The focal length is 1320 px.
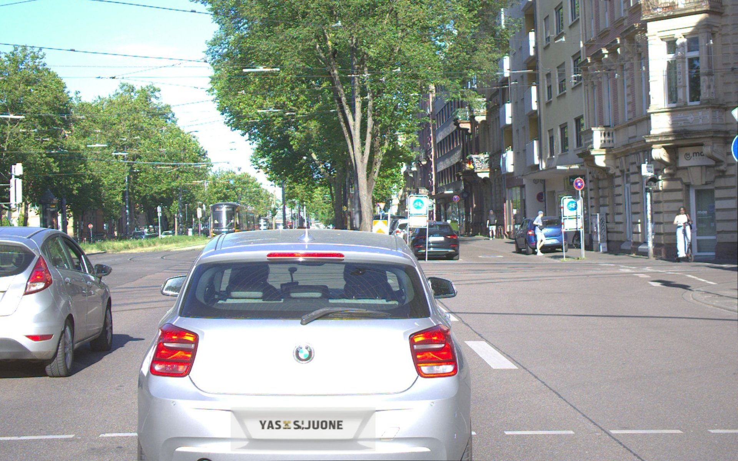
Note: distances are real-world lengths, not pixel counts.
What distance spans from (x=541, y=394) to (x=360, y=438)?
202 inches

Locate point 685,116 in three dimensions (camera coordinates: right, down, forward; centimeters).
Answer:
(1004, -344, 4151)

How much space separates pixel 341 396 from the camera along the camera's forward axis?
6.58 m

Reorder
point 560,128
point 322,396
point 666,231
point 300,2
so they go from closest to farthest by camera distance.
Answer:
point 322,396 < point 666,231 < point 300,2 < point 560,128

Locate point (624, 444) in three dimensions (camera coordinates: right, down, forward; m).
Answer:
(1.71, 1.44, 8.75)

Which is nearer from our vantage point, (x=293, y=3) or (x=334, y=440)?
(x=334, y=440)

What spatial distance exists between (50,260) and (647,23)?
34.8 meters

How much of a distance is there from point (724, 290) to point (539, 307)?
5.76m

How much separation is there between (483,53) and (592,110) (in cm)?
590

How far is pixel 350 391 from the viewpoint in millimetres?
6661

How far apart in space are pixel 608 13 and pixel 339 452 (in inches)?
1909

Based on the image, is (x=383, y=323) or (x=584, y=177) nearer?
(x=383, y=323)

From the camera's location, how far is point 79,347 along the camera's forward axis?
12.7 metres

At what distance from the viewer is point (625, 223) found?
50.7 meters

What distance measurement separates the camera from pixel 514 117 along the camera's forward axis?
3106 inches

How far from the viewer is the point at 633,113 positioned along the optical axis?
4907 centimetres

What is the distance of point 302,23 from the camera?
2391 inches

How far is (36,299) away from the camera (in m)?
11.7

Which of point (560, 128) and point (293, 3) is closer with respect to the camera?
point (293, 3)

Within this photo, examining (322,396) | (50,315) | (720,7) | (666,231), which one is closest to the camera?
(322,396)

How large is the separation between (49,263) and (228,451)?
21.5ft

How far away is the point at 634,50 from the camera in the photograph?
1873 inches

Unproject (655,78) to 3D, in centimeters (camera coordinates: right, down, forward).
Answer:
(1001, -505, 4560)
